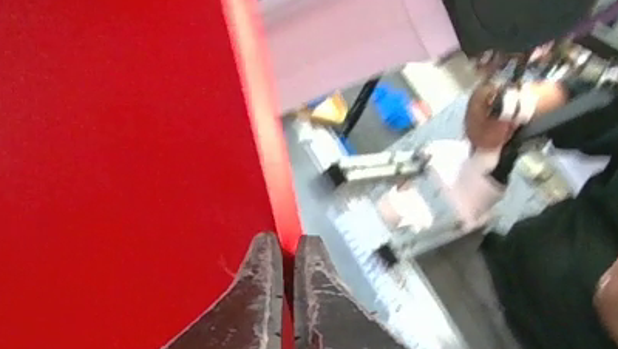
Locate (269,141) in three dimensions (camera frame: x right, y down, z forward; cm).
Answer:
(-0.9, -0.8, 15.0)

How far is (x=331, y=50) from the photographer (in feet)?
1.08

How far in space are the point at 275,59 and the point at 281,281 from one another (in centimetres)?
23.1

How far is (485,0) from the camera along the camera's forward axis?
0.965 ft

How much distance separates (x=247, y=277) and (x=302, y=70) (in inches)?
9.26

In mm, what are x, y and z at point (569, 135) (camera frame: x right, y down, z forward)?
(445, -68, 1140)

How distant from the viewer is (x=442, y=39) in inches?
12.37

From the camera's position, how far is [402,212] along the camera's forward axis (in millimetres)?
920

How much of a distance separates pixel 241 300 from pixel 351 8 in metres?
0.24

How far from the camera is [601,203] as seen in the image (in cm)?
100.8

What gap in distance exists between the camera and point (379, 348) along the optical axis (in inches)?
3.29

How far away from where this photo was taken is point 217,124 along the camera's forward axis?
154 millimetres

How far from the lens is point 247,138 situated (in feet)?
0.49

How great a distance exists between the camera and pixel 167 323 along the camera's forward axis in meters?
0.16

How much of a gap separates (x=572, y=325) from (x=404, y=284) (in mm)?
264

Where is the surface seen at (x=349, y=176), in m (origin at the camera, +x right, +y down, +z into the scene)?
(0.053, 0.003, 0.871)
